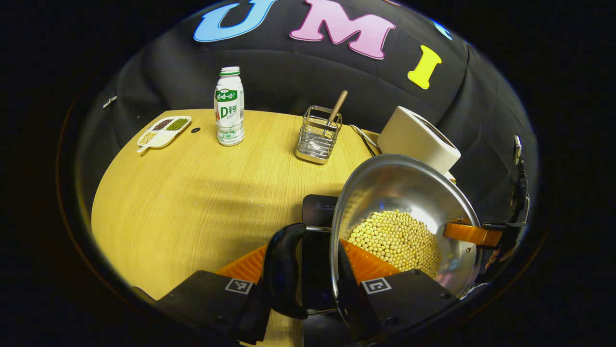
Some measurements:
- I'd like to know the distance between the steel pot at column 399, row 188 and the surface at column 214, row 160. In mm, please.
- 353 millimeters.
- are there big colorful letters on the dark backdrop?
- yes, there are
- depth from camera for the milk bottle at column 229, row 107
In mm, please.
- 249 millimeters.
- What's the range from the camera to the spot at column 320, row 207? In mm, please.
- 193 millimeters.
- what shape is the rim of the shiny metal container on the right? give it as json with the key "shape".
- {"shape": "round"}
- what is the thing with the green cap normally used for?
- it's normally used to hold a drink.
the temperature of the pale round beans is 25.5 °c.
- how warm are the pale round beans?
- 25.5 °c
